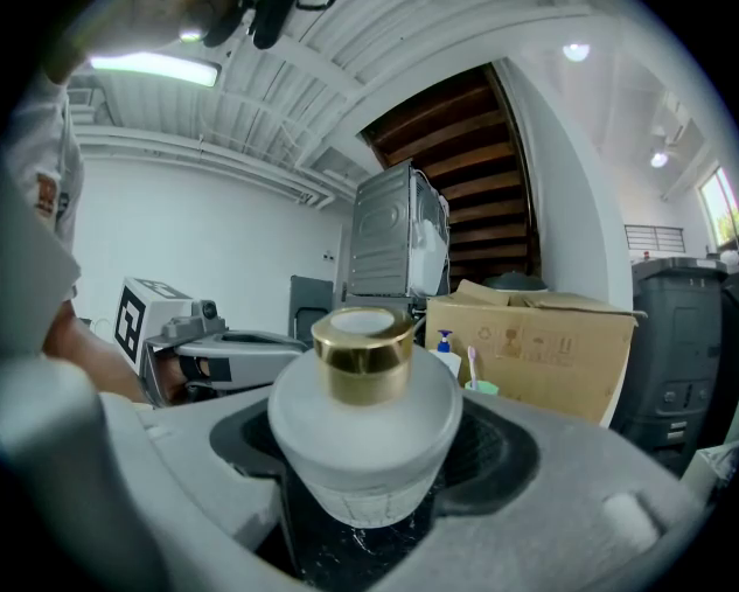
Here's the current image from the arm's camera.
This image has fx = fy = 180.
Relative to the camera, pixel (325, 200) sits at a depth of 2.54 metres.
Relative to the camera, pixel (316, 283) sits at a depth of 2.57 metres.
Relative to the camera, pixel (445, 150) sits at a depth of 1.36 metres.
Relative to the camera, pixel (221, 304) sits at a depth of 1.79 metres.
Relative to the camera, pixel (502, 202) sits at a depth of 1.52 metres.
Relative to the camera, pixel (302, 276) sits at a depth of 2.58 metres.
